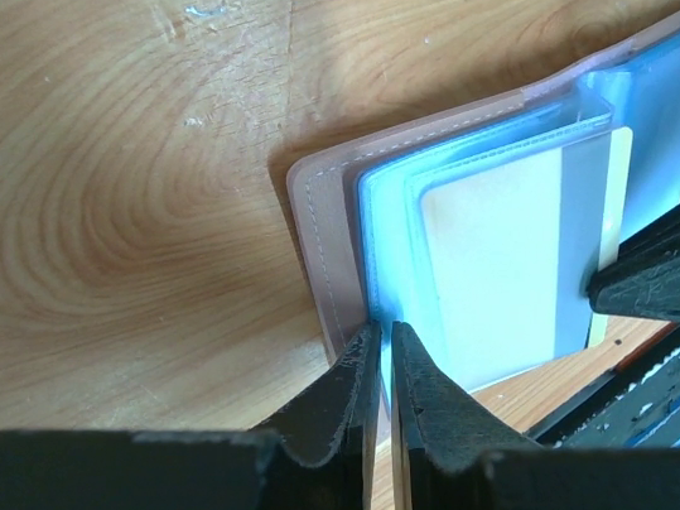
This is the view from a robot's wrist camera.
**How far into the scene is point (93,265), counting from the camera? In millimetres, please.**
107 mm.

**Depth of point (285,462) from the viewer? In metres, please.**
0.038 m.

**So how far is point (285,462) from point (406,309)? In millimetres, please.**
108 mm.

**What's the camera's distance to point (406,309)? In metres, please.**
0.144 m.

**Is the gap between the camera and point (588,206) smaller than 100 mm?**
No.

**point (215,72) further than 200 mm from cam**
No.

